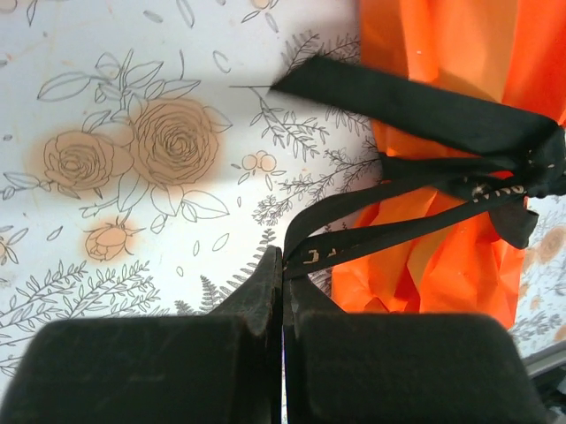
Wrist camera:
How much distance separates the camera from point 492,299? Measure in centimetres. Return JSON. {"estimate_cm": 20.1}
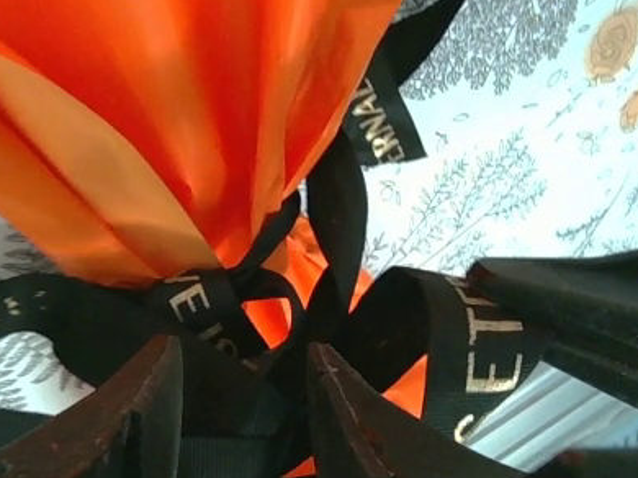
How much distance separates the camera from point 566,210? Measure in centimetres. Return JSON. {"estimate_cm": 32.5}
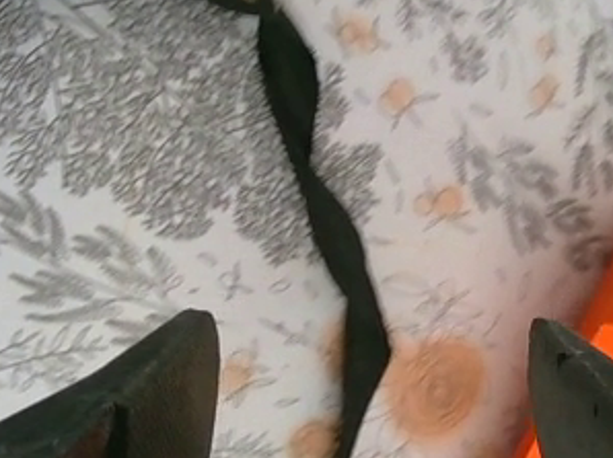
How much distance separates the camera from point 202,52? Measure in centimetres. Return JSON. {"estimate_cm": 26.8}
